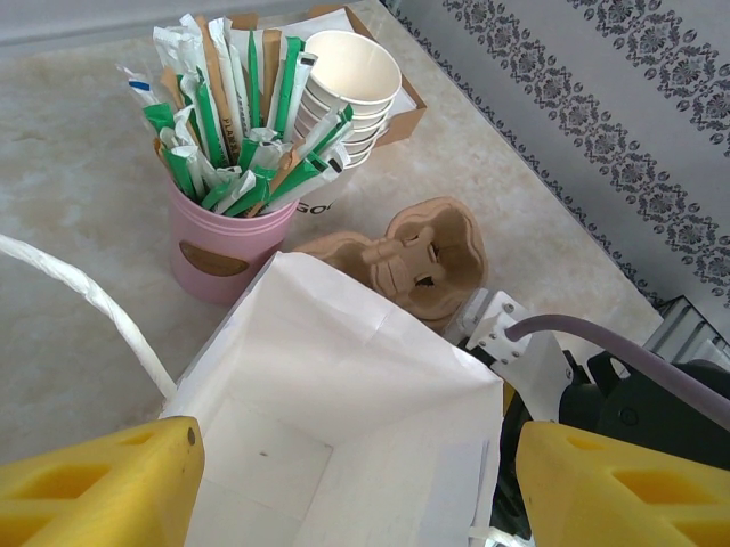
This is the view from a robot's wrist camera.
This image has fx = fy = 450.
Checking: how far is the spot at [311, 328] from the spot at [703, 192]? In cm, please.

63.2 centimeters

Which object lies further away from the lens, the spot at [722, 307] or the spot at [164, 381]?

The spot at [722, 307]

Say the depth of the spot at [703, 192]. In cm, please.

60.0 centimeters

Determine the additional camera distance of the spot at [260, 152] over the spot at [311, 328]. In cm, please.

3.9 centimeters

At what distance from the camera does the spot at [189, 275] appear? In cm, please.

40.3 centimeters

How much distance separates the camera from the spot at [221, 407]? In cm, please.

40.0 centimeters

